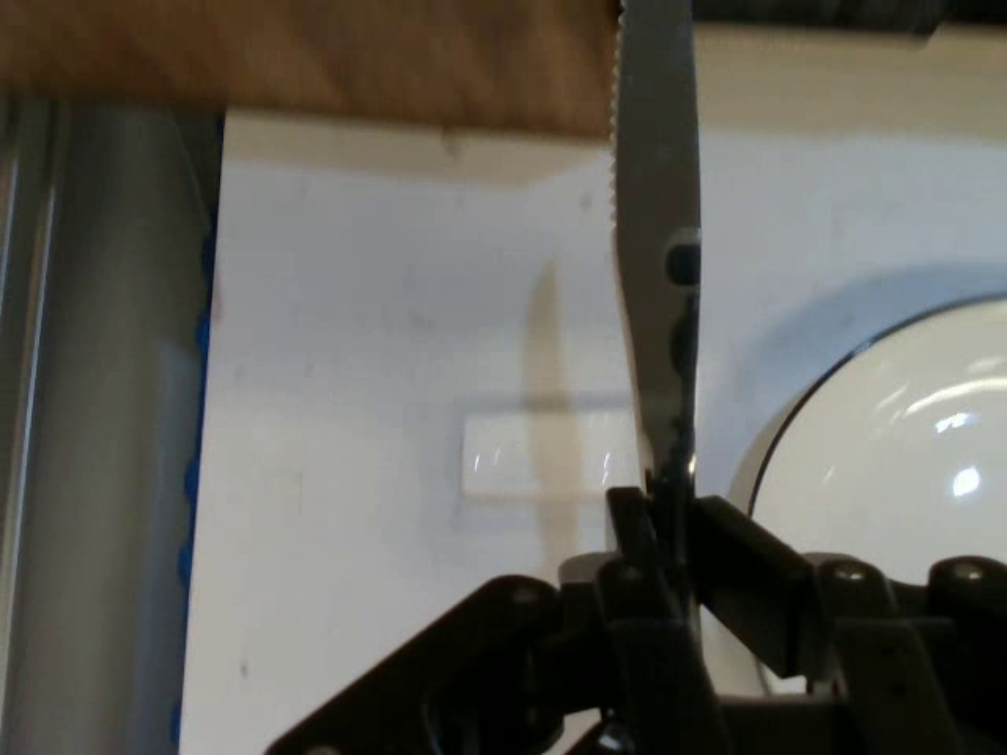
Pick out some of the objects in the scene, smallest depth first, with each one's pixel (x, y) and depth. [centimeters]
- brown wooden board: [518, 65]; 33.3 cm
- white plate: [896, 460]; 33.5 cm

